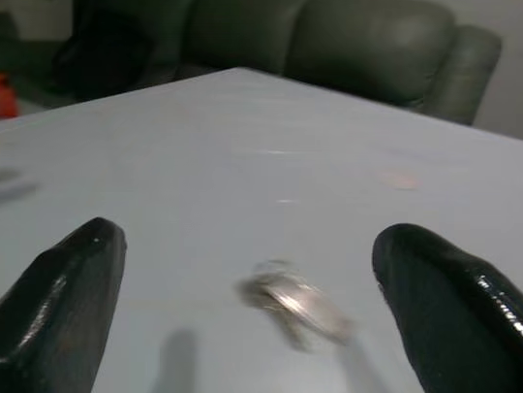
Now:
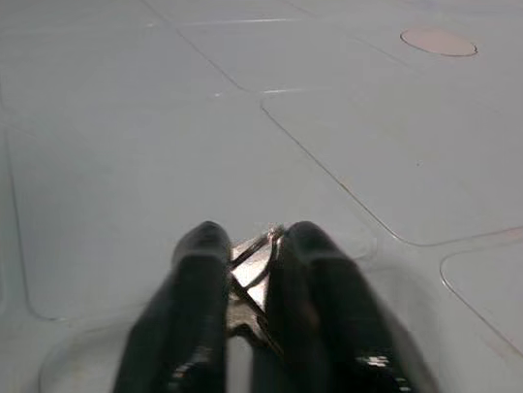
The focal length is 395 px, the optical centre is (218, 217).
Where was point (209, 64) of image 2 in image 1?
[230, 180]
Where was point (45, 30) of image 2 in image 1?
[131, 147]
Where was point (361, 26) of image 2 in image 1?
[334, 163]
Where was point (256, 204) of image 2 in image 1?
[245, 259]
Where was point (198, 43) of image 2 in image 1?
[225, 165]
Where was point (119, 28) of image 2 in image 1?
[176, 150]
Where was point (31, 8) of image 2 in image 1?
[121, 130]
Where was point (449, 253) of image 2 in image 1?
[341, 295]
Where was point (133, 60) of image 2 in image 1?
[184, 173]
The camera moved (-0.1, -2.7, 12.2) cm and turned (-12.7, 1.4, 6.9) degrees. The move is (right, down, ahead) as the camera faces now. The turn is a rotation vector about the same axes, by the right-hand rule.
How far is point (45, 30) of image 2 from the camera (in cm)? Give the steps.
Match in image 1: (131, 147)
Lens distortion: small
With the camera's turn undone = (131, 147) rotated by (12.7, -1.4, -6.9) degrees = (101, 64)
Disparity in x = 101 - 45 = 56 px
Pixels from centre = 101 - 218 = -117 px
Depth = (focal length * move right - pixels from centre * move ahead) / disparity = (395 * (-0.1) - (-117) * 12.2) / 56 = (-39.5 - (-1427.4)) / 56 = 1387.9 / 56 = 24.8 cm
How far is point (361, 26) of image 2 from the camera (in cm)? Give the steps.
Match in image 1: (334, 163)
Lens distortion: small
With the camera's turn undone = (334, 163) rotated by (12.7, -1.4, -6.9) degrees = (317, 56)
Disparity in x = 317 - 361 = -44 px
Pixels from centre = 317 - 218 = 99 px
Depth = (focal length * move right - pixels from centre * move ahead) / disparity = (395 * (-0.1) - 99 * 12.2) / (-44) = (-39.5 - 1207.8) / (-44) = -1247.3 / (-44) = 28.3 cm
